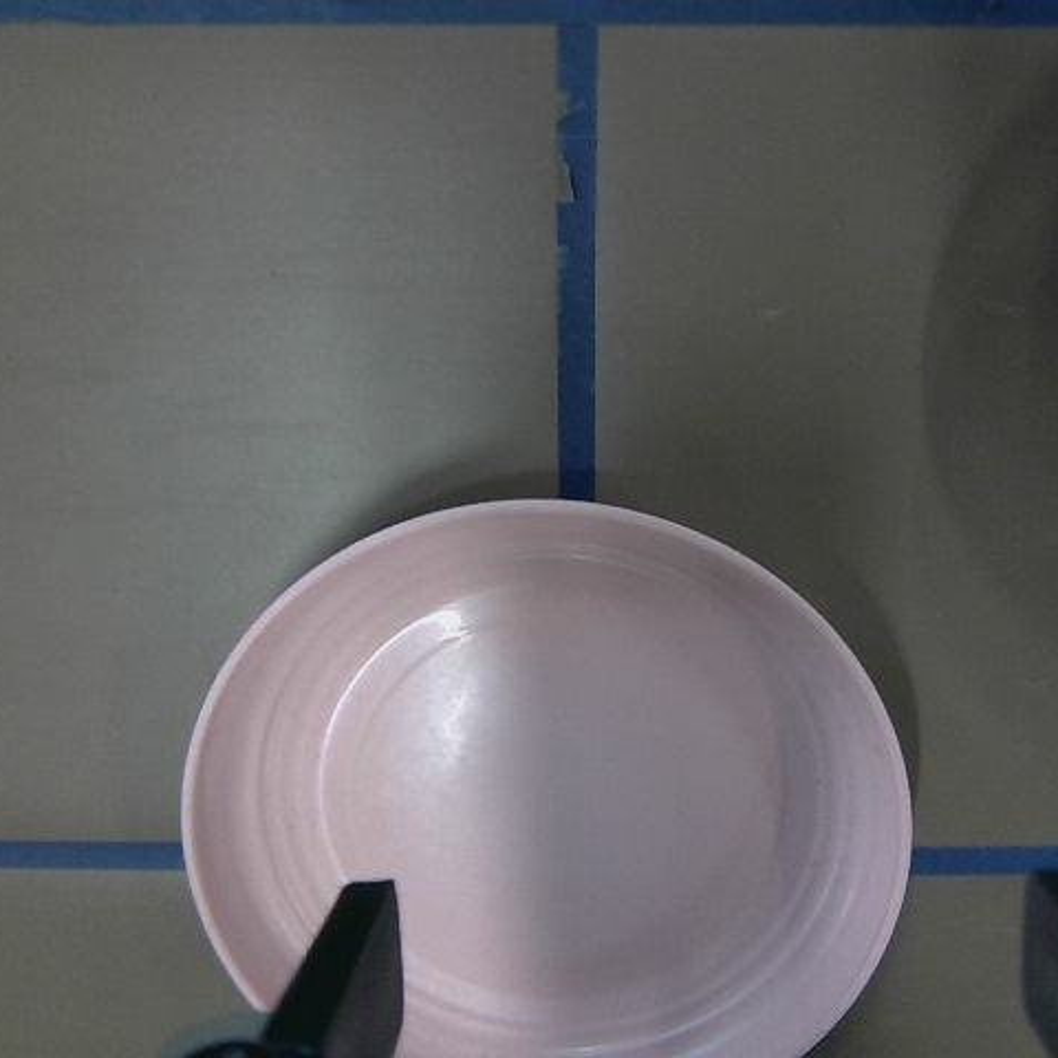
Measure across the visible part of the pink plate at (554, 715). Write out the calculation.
True size ≈ 19.7 cm
Opposite edges: (186, 779), (904, 779)
Apparent size = 904 − 186 = 718 px
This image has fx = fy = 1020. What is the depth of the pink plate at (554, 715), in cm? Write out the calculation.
Depth = focal length × true size ÷ apparent size = 1020 × 19.7 ÷ 718 = 28.0 cm
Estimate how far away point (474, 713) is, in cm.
28.8
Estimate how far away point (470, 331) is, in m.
0.264
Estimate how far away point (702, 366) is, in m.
0.265
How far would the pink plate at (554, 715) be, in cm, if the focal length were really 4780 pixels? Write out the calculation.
Depth = focal length × true size ÷ apparent size = 4780 × 19.7 ÷ 718 = 131.2 cm
